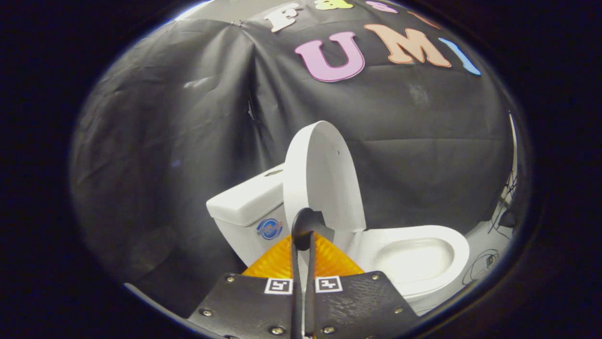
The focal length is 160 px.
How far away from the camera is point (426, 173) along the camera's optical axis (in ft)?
1.716

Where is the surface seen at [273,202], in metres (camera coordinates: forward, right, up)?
(0.255, -0.046, -0.063)

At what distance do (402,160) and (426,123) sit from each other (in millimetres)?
221

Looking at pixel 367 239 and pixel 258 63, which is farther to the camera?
pixel 258 63

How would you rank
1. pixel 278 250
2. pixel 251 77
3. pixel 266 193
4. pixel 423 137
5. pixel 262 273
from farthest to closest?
pixel 251 77 → pixel 423 137 → pixel 266 193 → pixel 278 250 → pixel 262 273

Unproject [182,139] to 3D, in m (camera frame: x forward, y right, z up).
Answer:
(0.436, -0.422, 0.128)

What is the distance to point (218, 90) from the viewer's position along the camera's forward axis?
0.510m

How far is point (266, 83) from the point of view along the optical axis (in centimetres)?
67.1

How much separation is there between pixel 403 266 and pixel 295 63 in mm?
1116

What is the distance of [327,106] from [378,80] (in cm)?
27.9

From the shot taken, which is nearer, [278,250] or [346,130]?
[278,250]

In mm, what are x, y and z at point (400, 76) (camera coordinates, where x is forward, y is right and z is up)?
(461, 424, 473)

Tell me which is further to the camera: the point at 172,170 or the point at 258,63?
the point at 258,63

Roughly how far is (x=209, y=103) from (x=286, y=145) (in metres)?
0.407

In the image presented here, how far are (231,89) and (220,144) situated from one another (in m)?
0.284

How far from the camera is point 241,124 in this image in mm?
592

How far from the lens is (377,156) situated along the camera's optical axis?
62.6cm

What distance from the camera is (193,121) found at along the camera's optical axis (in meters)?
0.458

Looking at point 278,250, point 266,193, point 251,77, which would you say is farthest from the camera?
point 251,77

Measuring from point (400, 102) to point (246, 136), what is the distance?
67.5 centimetres

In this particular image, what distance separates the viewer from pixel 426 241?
34.4 centimetres

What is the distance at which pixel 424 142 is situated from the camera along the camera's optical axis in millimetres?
502

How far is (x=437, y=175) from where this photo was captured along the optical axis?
496mm
